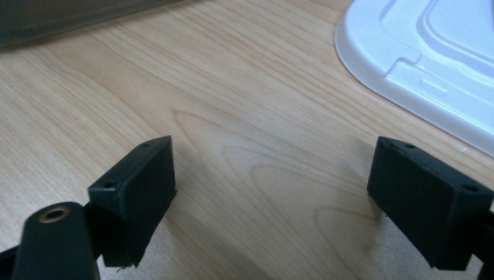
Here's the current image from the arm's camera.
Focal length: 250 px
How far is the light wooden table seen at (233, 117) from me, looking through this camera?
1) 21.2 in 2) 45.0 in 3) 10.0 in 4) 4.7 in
4
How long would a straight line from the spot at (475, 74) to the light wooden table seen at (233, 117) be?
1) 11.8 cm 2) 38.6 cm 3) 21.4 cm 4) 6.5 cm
1
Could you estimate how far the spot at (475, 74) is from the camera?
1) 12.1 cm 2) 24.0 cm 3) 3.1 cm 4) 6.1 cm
1
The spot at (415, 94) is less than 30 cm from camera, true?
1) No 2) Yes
2
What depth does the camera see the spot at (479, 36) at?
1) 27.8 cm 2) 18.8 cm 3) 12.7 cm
3
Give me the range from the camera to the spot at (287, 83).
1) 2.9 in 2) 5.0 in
2
